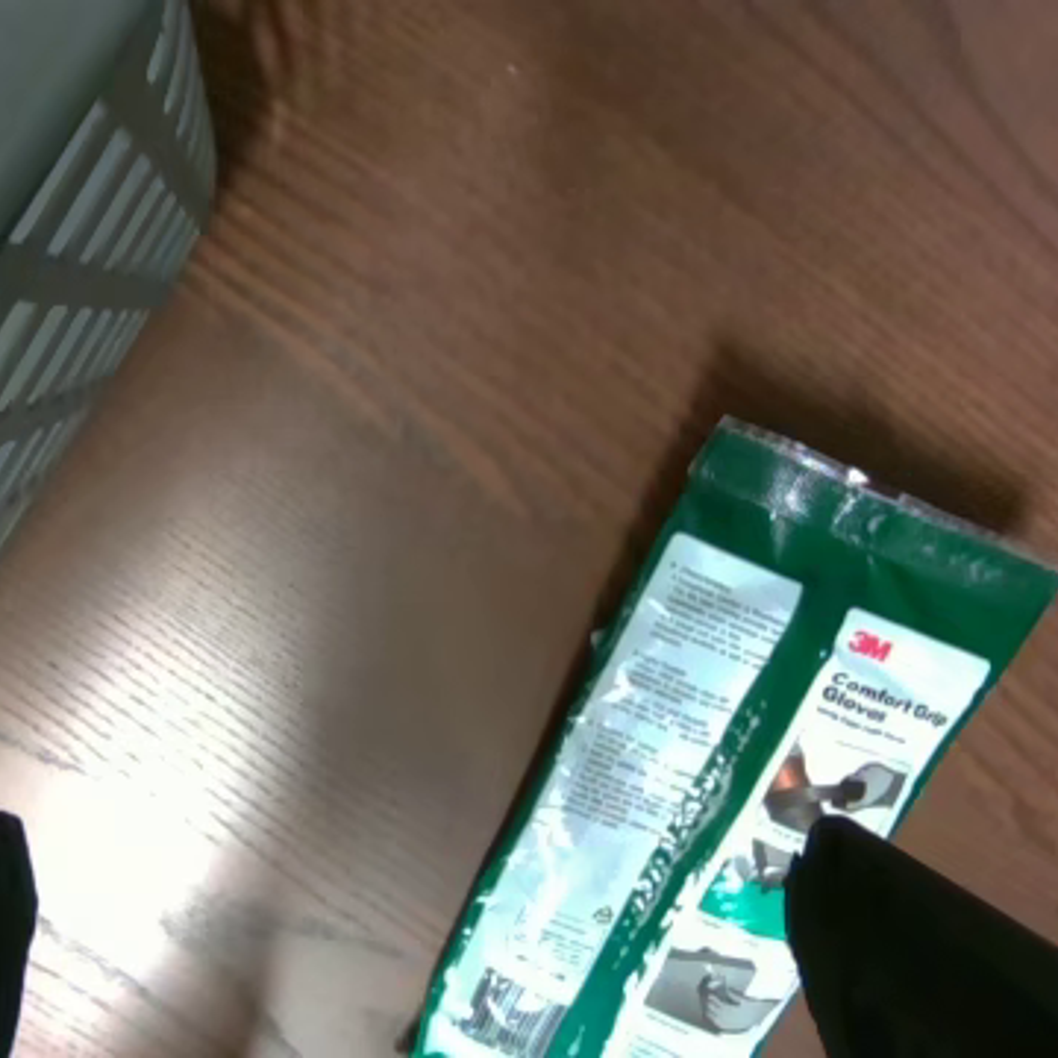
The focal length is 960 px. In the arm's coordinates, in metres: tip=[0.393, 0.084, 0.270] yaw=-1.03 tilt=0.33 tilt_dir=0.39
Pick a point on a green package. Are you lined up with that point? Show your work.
Green package: pixel (830, 612)
Spot straight below the gripper: (368, 521)
Offset right in the image ~ 0.165 m
Offset up in the image ~ -0.028 m
Image right, in the arm's axes = (cos(yaw), sin(yaw)) = (cos(-1.03), sin(-1.03)) = (0.515, -0.857)
Image up, in the arm's axes = (-sin(yaw), cos(yaw)) = (0.857, 0.515)
Move = offset right * image right + offset up * image up = 0.165 * (0.515, -0.857) + (-0.028) * (0.857, 0.515) = (0.061, -0.156) m
Goal = tip + move = (0.393, 0.084) + (0.061, -0.156) = (0.454, -0.072) m
Distance to move = sqrt(0.061**2 + (-0.156)**2) = 0.168 m
Lined up (within 0.02 m)? 0.168 >= 0.02, so no
